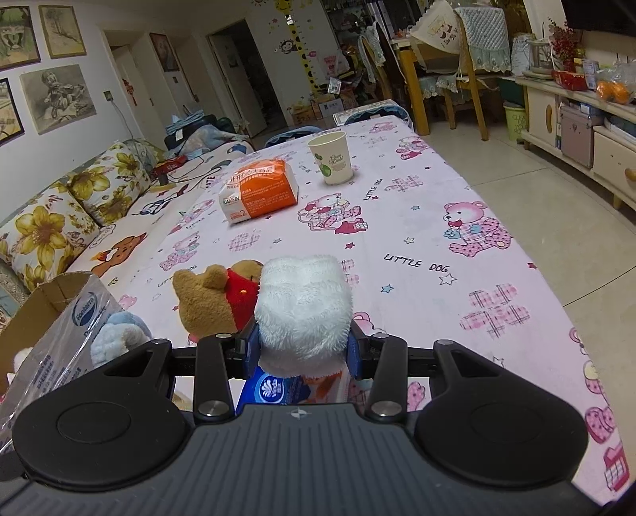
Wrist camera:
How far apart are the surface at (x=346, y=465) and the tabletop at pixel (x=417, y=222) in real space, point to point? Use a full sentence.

Measured point to point, the surface at (x=346, y=465) and the tabletop at pixel (x=417, y=222) are 0.285m apart.

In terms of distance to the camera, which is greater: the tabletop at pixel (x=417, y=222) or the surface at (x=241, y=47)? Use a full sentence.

For the tabletop at pixel (x=417, y=222) versus the surface at (x=241, y=47), the deeper object is the surface at (x=241, y=47).

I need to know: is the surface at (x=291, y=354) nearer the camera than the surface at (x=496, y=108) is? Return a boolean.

true

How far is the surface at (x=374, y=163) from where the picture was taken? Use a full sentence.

The surface at (x=374, y=163) has a depth from the camera of 0.468m.

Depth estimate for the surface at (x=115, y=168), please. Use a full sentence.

The z-distance from the camera to the surface at (x=115, y=168) is 1.167m.

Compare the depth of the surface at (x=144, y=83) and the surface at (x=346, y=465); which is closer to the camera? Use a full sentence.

Of the surface at (x=144, y=83) and the surface at (x=346, y=465), the one in front from the camera's view is the surface at (x=346, y=465).

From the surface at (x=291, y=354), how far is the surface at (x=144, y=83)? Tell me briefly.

Straight-line distance, the surface at (x=291, y=354) to the surface at (x=144, y=83): 2.993m.

